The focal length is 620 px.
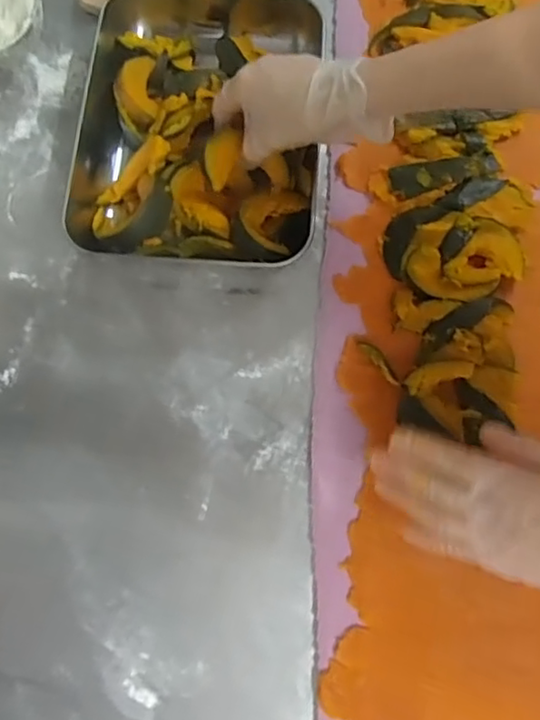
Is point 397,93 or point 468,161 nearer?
point 397,93

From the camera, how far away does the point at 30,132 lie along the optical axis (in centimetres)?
53.1

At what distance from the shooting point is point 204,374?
50.2 centimetres

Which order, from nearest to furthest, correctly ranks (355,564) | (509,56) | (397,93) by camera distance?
1. (509,56)
2. (397,93)
3. (355,564)

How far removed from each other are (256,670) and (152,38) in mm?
518

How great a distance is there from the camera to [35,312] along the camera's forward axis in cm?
51.3

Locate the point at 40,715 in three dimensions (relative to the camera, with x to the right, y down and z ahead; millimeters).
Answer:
(-155, 236, 481)

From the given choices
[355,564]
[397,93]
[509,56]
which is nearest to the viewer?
[509,56]

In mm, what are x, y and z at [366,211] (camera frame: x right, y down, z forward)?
(82, -127, 508)

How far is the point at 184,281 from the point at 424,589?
0.29 meters

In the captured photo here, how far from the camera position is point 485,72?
0.35 m

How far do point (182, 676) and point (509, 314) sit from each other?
35.7 cm

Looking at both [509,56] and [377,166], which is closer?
[509,56]

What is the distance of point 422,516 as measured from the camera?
0.42 meters

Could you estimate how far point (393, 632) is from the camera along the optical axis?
18.43 inches

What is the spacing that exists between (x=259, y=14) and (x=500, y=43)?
260 millimetres

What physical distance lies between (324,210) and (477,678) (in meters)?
0.36

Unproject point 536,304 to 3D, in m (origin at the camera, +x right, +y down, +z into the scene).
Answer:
(0.217, -0.047, 0.492)

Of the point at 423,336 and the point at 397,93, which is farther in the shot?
the point at 423,336

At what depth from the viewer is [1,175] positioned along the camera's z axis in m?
0.53

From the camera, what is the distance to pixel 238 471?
49.2 cm

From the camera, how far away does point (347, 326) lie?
0.50 meters

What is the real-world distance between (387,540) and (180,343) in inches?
8.48
